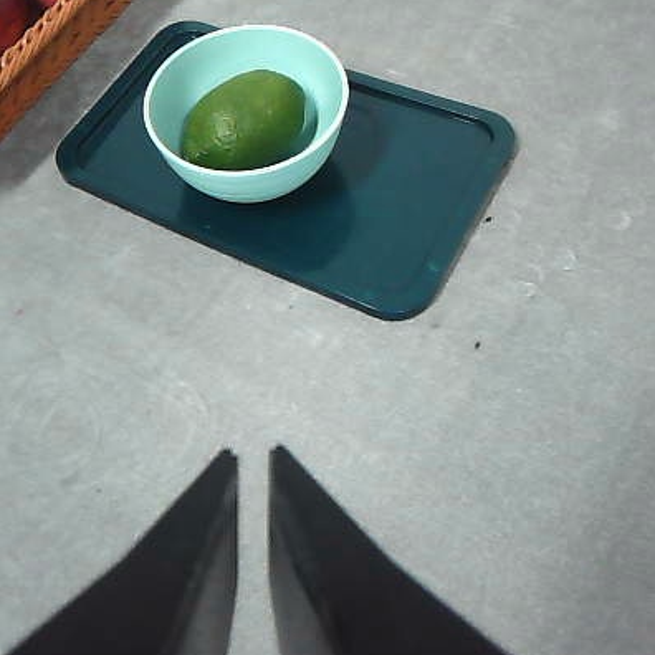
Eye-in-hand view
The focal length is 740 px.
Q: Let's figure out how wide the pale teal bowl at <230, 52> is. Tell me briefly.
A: 11.5 centimeters or so.
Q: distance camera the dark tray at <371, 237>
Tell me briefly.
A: Close to 43.7 centimeters.
